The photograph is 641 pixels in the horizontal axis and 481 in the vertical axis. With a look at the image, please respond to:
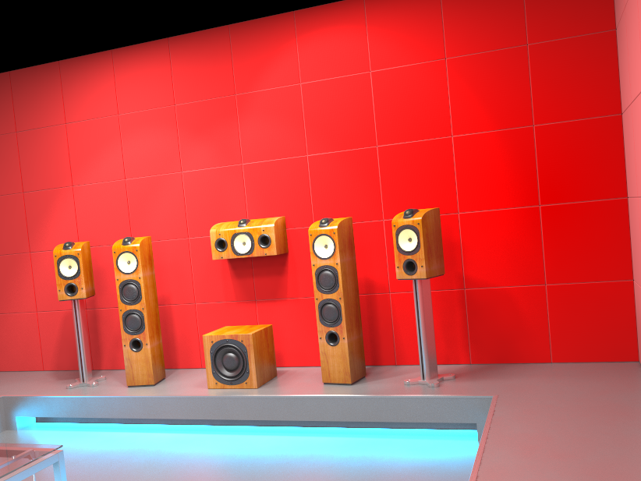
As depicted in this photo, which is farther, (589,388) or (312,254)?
(312,254)

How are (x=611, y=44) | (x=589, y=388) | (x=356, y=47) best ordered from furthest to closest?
(x=356, y=47) → (x=611, y=44) → (x=589, y=388)

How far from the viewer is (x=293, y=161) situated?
16.0 feet

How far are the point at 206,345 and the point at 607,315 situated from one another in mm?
2527

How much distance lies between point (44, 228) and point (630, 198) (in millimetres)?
4335

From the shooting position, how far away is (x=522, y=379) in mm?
4091

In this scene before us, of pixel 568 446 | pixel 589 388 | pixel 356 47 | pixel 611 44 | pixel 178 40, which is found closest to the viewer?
pixel 568 446

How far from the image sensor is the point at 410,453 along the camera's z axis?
12.2ft

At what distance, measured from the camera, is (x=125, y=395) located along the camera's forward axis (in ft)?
14.8

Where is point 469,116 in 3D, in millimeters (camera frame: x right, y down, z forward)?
(955, -794, 4508)

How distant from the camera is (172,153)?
5.19 m

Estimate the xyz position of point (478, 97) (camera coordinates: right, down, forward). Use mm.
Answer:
(1003, -908, 4484)

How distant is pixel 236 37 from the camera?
16.3ft

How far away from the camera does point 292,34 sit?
4.84 metres

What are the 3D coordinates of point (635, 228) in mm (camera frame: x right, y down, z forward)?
(1764, -68, 3961)

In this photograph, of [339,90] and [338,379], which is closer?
[338,379]

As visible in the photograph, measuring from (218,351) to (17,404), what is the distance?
159 cm

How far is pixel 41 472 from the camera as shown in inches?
152

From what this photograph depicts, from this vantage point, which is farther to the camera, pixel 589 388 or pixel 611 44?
pixel 611 44

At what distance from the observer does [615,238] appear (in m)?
4.28

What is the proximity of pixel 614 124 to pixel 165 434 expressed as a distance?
134 inches

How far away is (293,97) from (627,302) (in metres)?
2.54

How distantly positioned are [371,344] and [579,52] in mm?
2274
